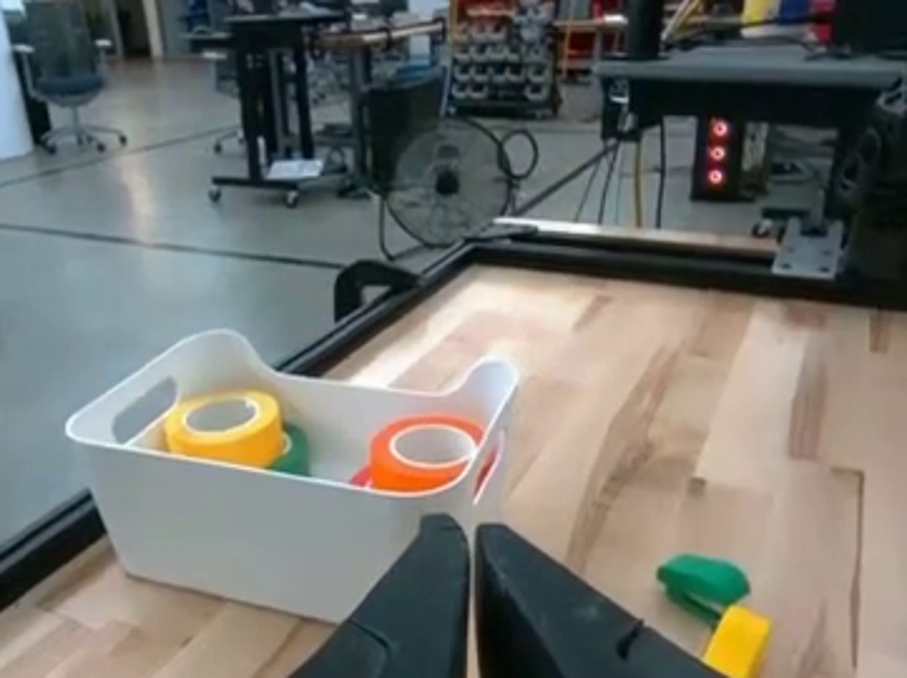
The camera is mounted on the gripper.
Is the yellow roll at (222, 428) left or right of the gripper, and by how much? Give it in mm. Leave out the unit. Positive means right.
-106

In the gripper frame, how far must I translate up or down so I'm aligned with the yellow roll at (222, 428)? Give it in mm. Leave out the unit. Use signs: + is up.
-105

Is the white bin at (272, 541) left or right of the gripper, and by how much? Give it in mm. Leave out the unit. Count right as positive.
-63

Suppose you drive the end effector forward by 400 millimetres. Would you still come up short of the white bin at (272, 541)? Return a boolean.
False

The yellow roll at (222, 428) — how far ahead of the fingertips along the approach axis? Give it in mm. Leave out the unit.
320

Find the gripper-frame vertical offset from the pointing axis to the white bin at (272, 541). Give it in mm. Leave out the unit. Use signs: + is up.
-116

